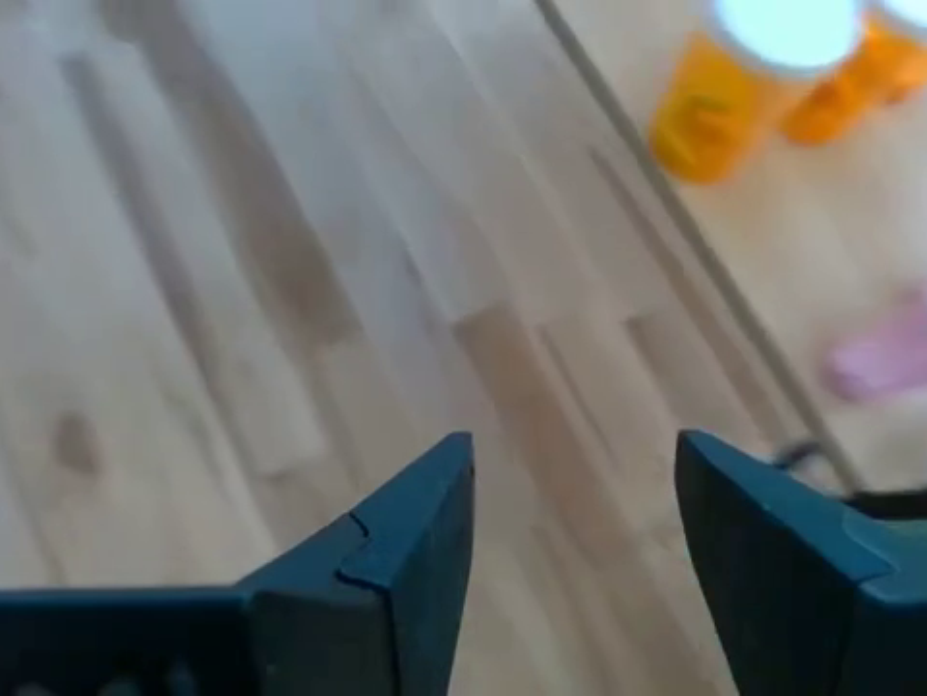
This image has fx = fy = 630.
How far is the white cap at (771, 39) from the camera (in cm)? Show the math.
Actual span: about 4.3 cm
Edges: (715, 39), (858, 39)
Apparent span = 858 - 715 = 143 px
Depth = focal length * actual span / apparent span = 630 * 4.3 / 143 = 18.9 cm
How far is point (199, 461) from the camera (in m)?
0.317
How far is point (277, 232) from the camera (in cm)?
35.8
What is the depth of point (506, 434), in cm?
34.8
